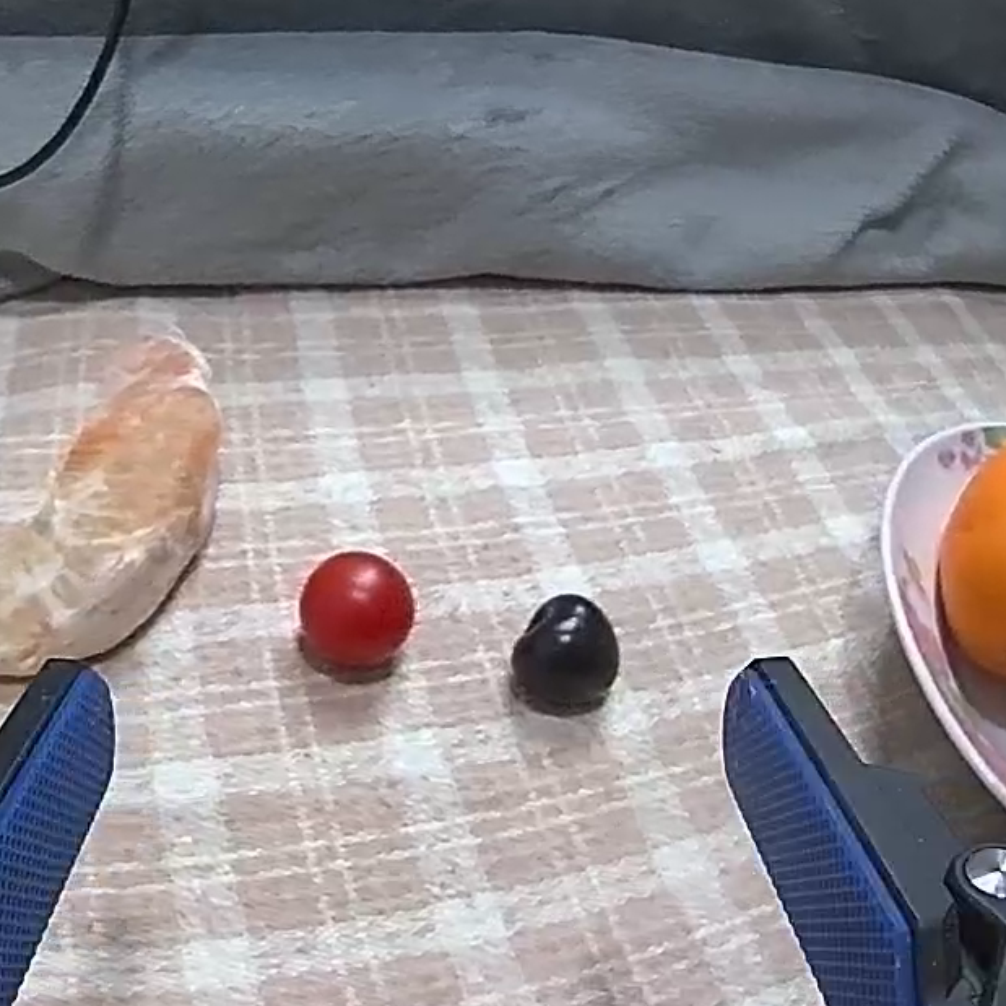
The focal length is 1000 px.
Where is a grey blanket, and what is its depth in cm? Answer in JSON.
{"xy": [277, 8], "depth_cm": 30.9}
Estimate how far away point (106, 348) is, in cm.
27.7
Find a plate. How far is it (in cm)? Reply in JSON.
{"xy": [910, 577], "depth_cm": 22.7}
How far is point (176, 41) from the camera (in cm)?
28.7
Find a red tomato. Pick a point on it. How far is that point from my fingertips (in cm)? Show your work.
Where the fingertips would meet: at (418, 669), depth ≈ 13.1 cm
Red tomato: at (356, 608), depth ≈ 20.7 cm
Forward = object depth - fingertip depth = 20.7 - 13.1 = 7.6 cm
Right of the fingertips ≈ -1.3 cm
Down from the fingertips ≈ 0.7 cm
Distance = √(forward² + right² + down²) = √(7.6² + (-1.3)² + 0.7²) = 7.7 cm
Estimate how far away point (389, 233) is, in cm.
31.5
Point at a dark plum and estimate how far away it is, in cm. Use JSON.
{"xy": [564, 652], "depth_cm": 21.0}
